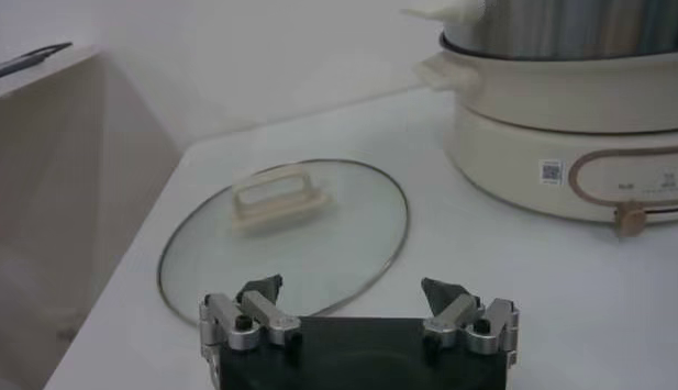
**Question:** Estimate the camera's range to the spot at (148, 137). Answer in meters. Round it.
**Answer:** 0.69 m

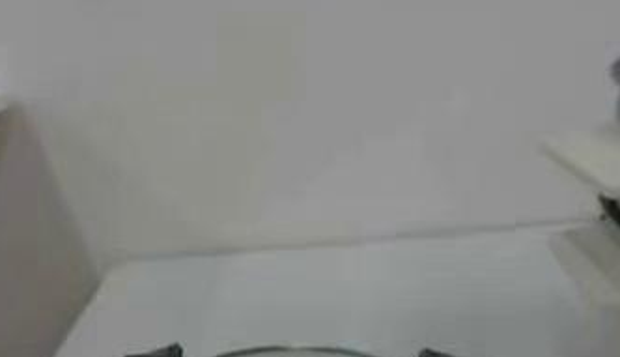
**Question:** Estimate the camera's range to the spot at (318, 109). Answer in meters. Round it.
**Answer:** 0.63 m

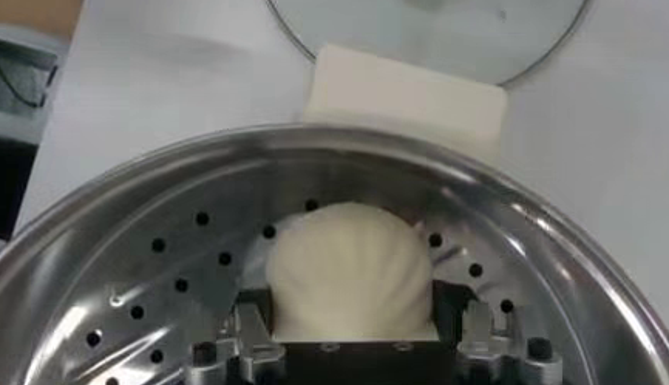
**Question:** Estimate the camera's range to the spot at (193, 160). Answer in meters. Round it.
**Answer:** 0.20 m

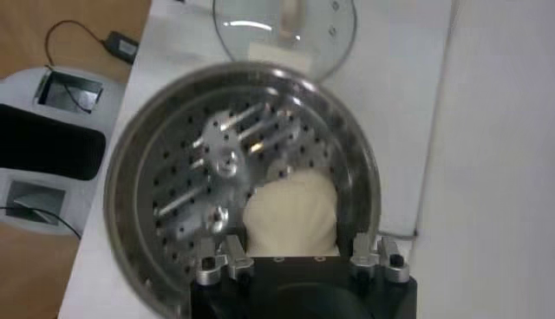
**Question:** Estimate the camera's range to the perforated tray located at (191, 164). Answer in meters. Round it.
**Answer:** 0.37 m

